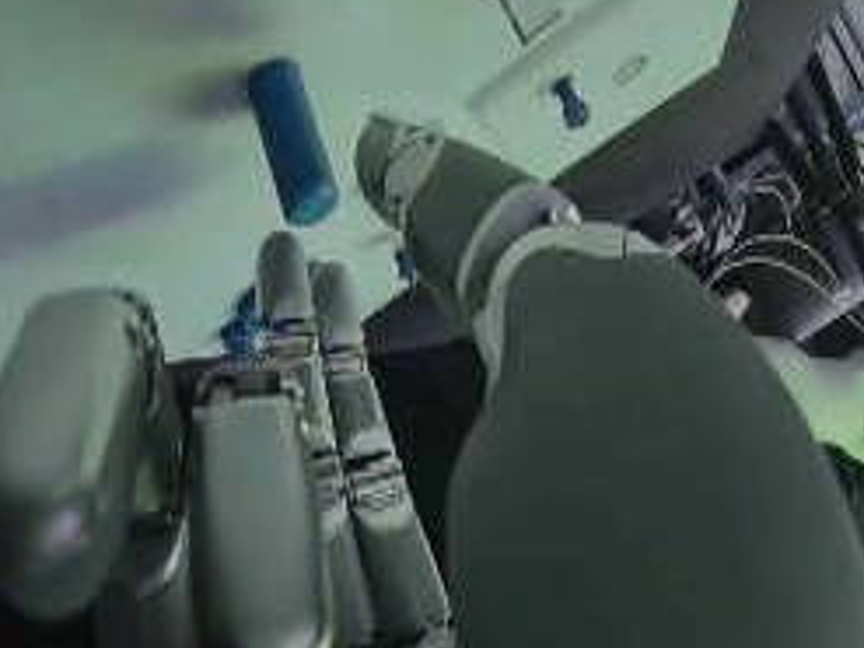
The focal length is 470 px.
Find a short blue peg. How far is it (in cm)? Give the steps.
Position in the image: (292, 138)
Edges: (266, 61), (316, 221)
Size in the image = sqrt((316 - 266)^2 + (221 - 61)^2) = 168 px
Actual size: about 4.5 cm
Distance = focal length * actual size / size in the image = 470 * 4.5 / 168 = 12.6 cm
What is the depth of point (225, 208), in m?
0.181
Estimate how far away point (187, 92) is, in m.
0.121
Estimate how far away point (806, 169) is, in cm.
58.3
